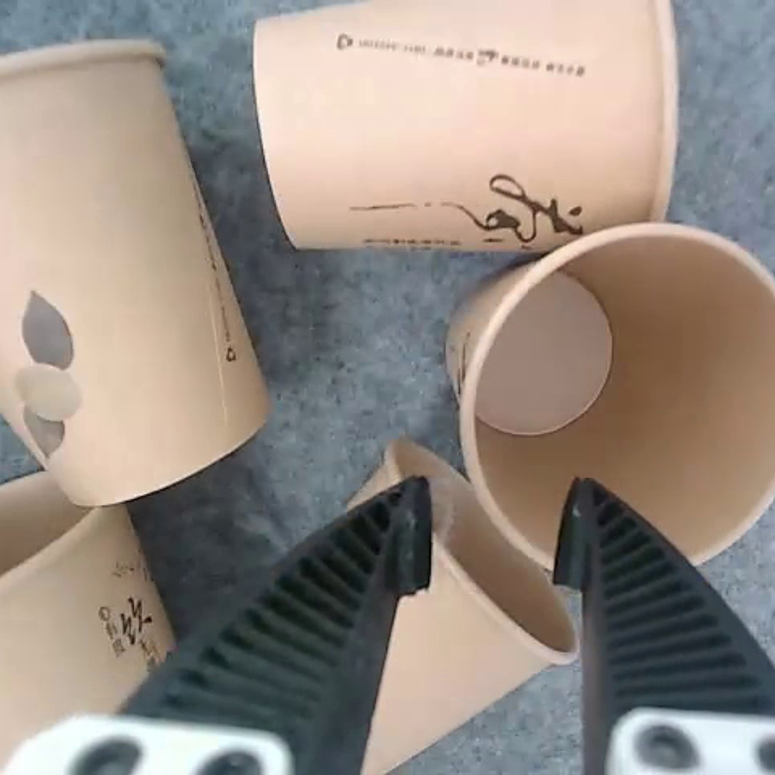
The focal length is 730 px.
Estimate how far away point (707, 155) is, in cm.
23.1
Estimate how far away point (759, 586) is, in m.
0.27
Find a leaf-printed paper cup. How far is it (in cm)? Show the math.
Location: (460, 125)
Opposite edges: (260, 125), (675, 125)
Apparent span = 675 - 260 = 415 px
Physical span ~ 8.6 cm
Distance = focal length * physical span / apparent span = 730 * 8.6 / 415 = 15.1 cm
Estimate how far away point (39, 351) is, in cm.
14.5
